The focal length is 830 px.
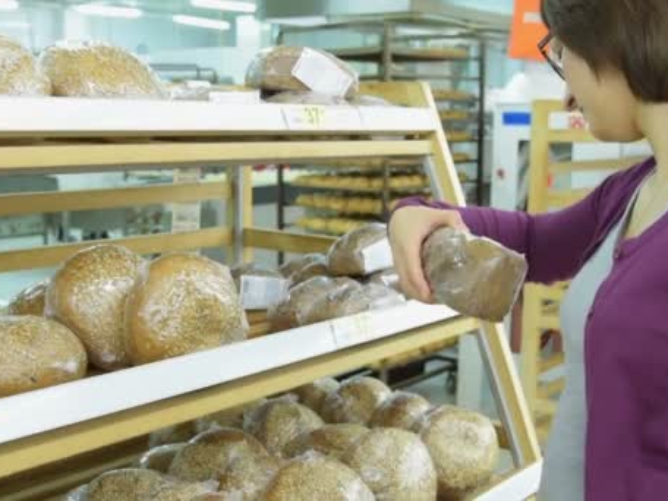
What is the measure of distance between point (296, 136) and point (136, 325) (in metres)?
0.54

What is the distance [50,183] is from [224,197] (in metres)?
5.77

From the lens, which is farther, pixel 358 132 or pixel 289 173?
pixel 289 173

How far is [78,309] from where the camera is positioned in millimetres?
1327

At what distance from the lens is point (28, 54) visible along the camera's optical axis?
1.24 m

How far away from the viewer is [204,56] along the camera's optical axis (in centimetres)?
967

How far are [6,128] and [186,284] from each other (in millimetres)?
419

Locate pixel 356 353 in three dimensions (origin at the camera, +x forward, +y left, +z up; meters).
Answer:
(1.48, -0.04, -0.18)

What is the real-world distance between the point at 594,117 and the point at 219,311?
0.65 metres

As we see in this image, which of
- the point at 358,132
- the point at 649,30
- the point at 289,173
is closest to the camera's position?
the point at 649,30

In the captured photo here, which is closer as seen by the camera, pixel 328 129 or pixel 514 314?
pixel 328 129

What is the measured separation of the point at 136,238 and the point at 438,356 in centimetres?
351

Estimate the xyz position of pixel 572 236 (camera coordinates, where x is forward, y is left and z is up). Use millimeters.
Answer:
(1564, -450, 26)

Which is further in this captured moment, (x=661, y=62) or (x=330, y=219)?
(x=330, y=219)

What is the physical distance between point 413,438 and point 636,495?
1.95 ft

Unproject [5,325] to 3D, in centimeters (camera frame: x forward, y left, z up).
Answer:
(122, 48, -11)

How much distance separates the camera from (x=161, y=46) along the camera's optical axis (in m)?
9.82

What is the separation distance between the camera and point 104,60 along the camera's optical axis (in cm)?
131

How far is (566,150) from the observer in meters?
5.66

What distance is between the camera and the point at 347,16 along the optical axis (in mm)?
5312

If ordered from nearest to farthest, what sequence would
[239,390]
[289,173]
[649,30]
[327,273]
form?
[649,30]
[239,390]
[327,273]
[289,173]

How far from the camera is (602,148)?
3886mm

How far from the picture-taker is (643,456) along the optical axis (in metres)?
1.09
